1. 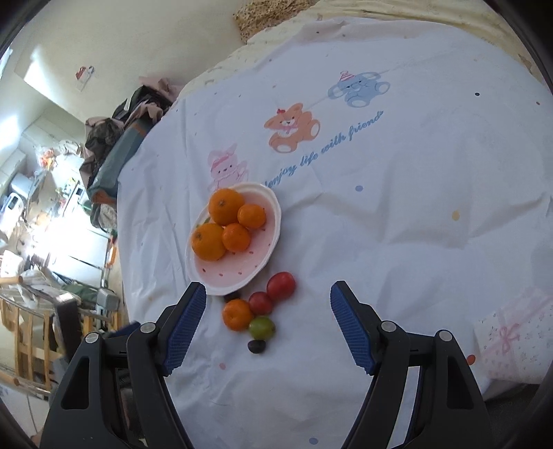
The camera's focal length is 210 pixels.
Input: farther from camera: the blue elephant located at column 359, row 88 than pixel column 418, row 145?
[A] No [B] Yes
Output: [B]
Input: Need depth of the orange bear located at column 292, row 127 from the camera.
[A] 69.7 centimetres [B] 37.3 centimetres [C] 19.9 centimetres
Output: [B]
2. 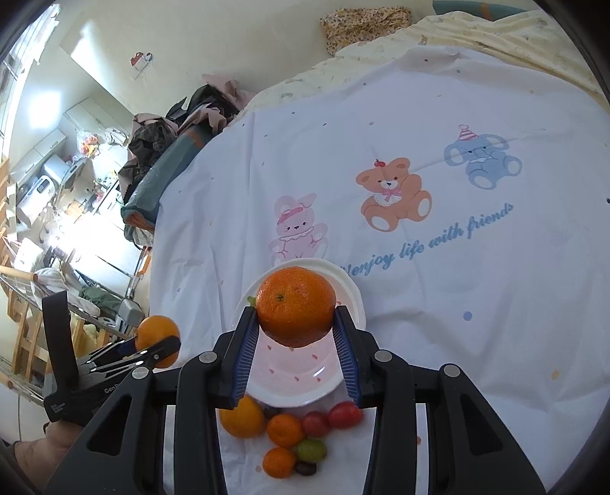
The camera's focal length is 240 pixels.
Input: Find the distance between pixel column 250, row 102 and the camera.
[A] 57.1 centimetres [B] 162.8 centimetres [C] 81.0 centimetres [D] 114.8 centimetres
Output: [C]
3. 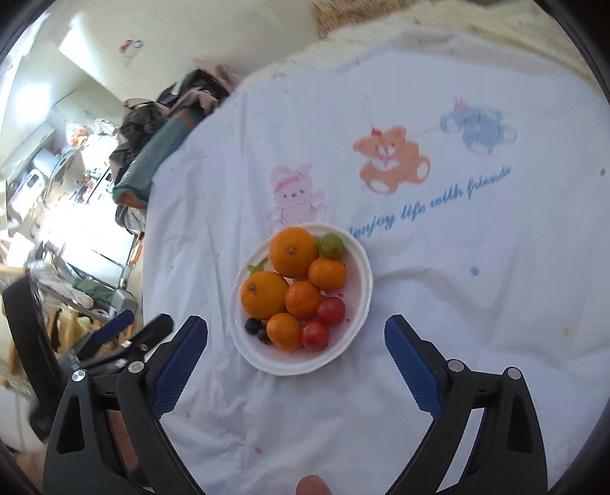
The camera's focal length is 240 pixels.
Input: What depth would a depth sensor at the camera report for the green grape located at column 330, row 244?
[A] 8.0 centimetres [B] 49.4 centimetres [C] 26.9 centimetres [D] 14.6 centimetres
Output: [C]
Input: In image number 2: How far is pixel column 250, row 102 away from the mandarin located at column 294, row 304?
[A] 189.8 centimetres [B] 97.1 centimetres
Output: [B]
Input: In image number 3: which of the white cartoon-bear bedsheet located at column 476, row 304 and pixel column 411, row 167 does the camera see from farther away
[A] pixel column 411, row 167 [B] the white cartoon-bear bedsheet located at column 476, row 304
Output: [A]
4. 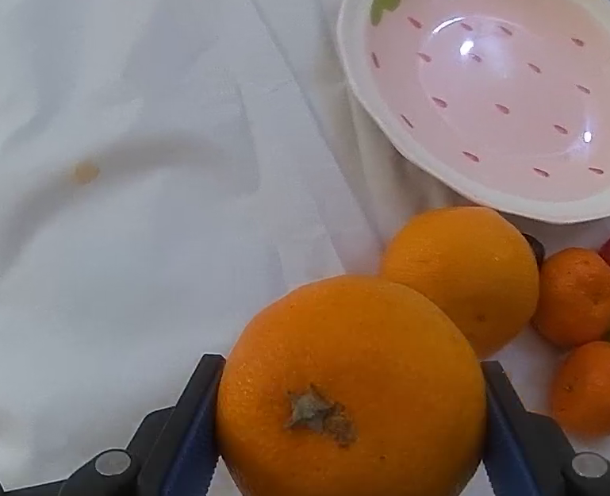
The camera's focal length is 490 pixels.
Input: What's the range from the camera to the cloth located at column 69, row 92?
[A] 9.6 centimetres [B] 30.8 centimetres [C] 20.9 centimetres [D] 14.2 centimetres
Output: [C]
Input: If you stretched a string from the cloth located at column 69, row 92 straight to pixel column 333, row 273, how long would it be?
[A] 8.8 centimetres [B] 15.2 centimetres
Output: [B]
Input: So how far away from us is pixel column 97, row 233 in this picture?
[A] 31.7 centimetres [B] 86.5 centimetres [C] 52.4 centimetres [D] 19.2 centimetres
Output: [D]
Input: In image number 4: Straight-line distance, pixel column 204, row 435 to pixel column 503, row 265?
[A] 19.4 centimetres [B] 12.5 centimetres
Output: [B]
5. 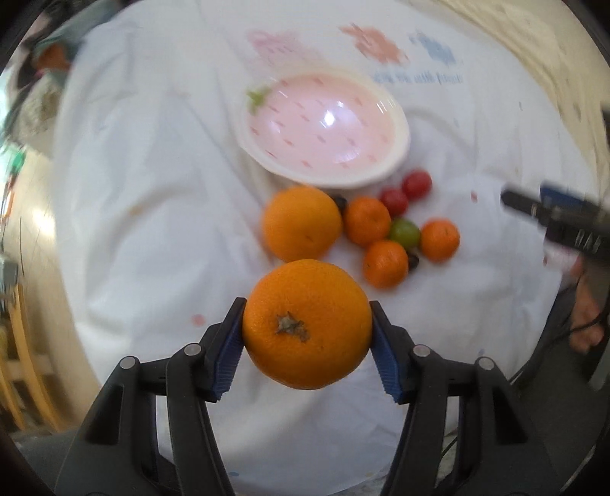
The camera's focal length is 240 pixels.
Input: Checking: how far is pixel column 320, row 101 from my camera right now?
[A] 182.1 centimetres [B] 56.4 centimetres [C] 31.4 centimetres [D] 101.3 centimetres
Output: [C]
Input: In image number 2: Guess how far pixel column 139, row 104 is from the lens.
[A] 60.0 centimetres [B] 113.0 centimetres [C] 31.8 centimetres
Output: [B]
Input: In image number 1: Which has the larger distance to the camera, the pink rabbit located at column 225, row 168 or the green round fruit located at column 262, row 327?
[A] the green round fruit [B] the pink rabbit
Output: [B]
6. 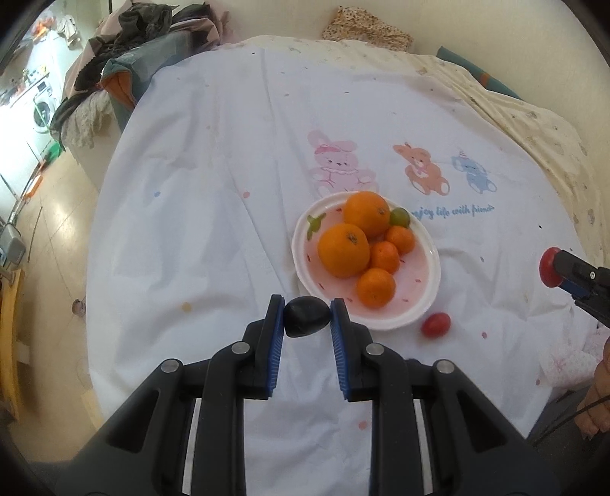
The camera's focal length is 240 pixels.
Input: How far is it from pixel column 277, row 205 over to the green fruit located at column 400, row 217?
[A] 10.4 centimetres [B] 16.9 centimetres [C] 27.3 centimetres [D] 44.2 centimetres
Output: [B]
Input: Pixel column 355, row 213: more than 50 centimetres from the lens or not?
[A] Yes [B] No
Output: [B]
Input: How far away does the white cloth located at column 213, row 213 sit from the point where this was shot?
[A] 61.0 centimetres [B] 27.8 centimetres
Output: [B]
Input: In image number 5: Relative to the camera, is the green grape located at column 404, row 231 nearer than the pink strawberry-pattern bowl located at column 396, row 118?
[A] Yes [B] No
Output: [A]
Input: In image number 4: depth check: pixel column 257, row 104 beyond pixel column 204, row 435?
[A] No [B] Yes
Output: [B]
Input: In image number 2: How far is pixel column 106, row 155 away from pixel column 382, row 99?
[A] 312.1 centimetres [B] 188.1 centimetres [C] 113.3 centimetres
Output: [A]
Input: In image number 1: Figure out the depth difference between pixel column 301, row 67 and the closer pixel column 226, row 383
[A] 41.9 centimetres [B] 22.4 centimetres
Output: [B]
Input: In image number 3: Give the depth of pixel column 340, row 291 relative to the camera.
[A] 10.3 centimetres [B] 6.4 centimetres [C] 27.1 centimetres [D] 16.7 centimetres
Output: [C]
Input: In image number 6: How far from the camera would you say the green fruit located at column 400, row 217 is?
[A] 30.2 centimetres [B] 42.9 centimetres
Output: [A]
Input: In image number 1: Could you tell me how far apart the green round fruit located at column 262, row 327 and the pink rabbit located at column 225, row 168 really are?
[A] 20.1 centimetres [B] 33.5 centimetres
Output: [B]
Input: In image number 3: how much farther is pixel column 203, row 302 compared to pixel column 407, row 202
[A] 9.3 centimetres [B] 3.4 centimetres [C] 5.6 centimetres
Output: [A]
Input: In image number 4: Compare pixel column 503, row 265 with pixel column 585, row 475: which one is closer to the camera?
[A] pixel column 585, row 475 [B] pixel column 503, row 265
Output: [A]
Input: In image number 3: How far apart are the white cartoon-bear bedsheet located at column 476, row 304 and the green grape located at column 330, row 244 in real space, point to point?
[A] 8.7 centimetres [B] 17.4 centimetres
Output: [B]
